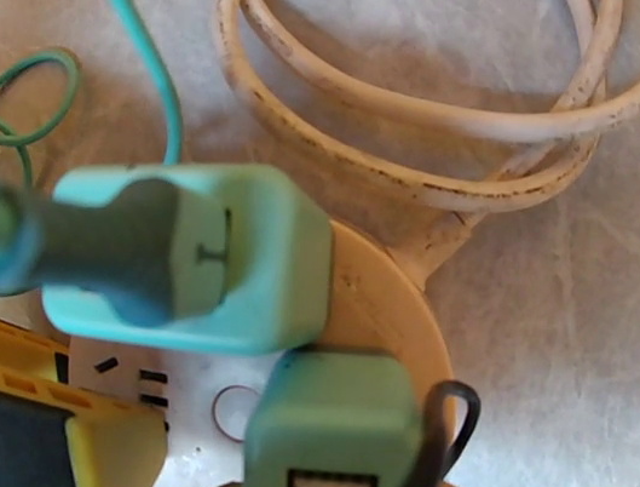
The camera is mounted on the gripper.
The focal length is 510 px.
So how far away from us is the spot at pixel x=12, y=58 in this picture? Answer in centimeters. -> 15.8
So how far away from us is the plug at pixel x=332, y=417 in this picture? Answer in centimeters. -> 6.1
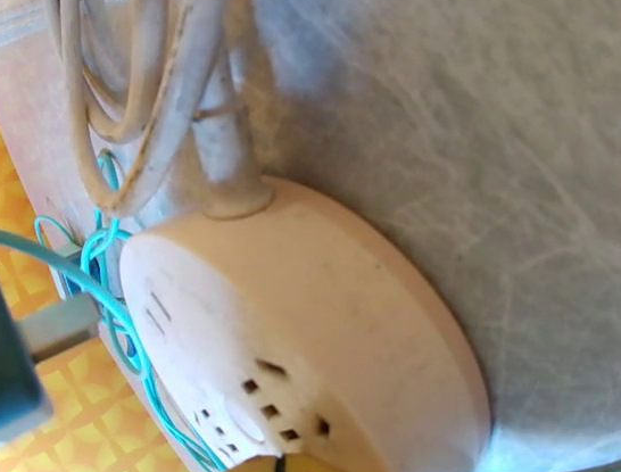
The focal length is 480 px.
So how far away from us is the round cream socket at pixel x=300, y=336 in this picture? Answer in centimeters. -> 7.3
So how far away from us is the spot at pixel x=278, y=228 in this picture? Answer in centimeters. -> 8.3
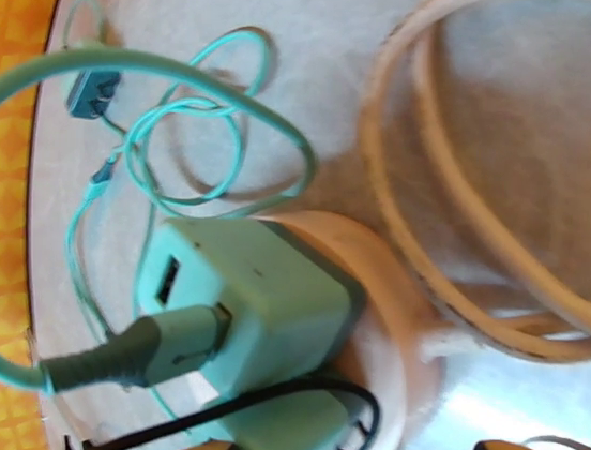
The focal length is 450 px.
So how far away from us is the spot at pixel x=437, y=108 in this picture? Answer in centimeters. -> 13.2
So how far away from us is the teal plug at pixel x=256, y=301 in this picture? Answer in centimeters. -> 8.9
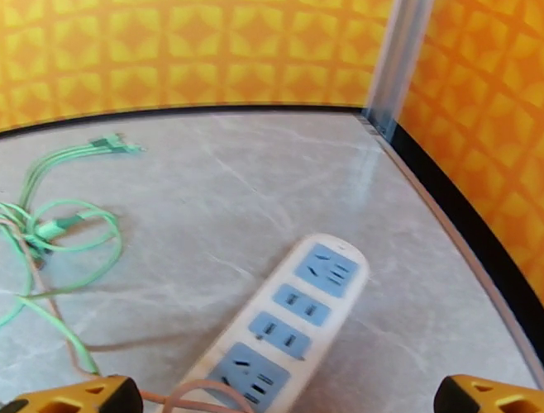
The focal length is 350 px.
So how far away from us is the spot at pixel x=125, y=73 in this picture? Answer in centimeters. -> 38.0
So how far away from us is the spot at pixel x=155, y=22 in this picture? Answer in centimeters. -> 35.0
